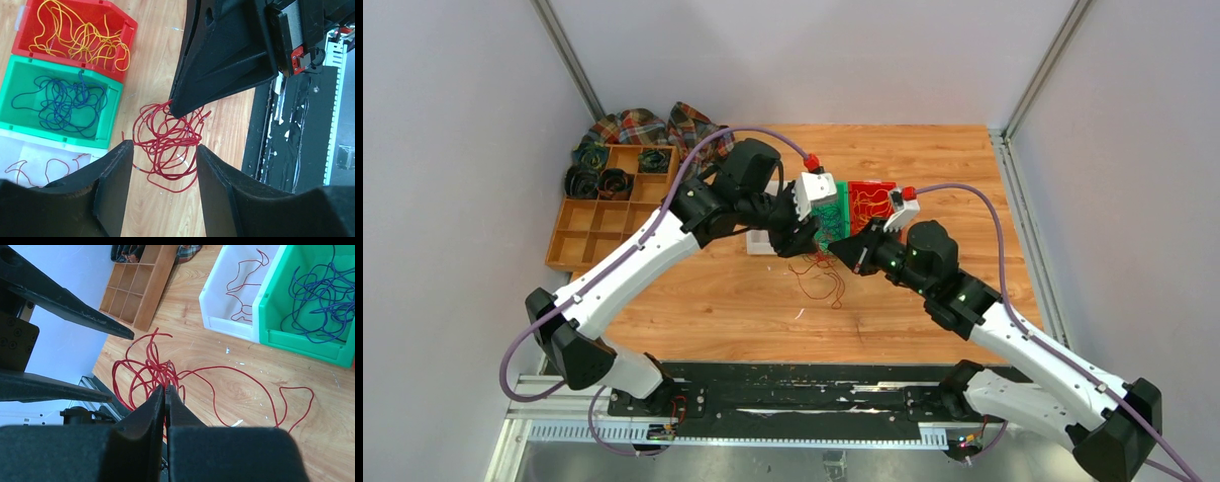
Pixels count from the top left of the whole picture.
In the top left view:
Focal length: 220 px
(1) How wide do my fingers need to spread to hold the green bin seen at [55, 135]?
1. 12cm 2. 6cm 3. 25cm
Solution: 1.
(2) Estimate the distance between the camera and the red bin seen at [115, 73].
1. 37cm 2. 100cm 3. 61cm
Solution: 1.
